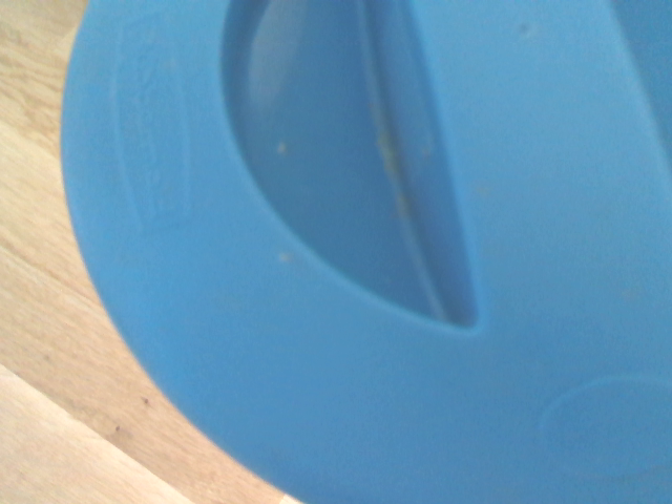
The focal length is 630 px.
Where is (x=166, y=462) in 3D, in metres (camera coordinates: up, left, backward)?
(-0.104, 0.082, -0.308)

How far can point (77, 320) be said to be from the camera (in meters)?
0.327

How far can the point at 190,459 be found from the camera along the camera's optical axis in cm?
30.8

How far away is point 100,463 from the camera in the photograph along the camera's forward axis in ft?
1.010

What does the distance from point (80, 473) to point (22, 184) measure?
0.509 ft

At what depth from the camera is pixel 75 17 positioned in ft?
1.237

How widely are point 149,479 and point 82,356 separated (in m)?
0.070

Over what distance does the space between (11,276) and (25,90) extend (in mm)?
108

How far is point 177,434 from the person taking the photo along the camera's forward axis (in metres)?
0.311

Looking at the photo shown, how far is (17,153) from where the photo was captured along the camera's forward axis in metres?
0.352

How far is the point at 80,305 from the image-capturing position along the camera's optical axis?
0.330 metres

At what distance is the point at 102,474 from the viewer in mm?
307

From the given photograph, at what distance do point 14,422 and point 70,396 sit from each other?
29mm

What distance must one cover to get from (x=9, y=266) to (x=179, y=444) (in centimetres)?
12.9

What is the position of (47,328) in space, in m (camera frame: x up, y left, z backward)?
(-0.042, 0.147, -0.326)

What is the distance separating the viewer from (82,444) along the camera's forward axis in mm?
310

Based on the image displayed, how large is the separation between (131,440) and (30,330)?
0.077 metres

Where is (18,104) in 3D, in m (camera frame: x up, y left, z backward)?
(0.079, 0.179, -0.361)
